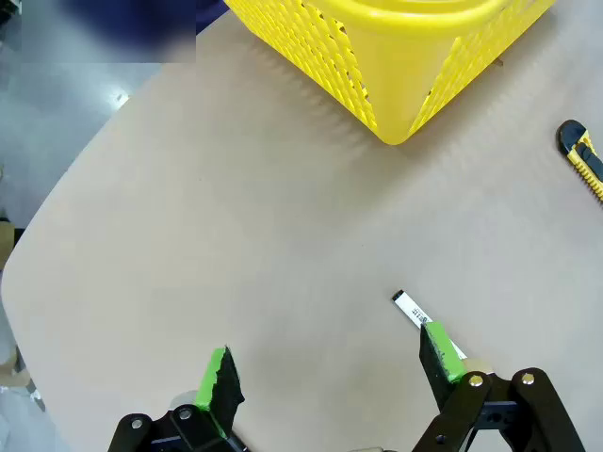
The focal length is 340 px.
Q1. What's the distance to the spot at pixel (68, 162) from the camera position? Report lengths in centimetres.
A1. 146.5 cm

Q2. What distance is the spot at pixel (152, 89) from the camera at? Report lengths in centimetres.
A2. 30.6 cm

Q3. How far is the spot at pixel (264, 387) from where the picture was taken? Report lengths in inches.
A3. 9.6 in

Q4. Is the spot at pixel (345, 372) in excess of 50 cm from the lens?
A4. No

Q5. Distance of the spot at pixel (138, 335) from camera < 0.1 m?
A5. No

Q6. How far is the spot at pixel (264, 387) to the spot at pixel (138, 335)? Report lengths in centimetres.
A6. 12.3 cm

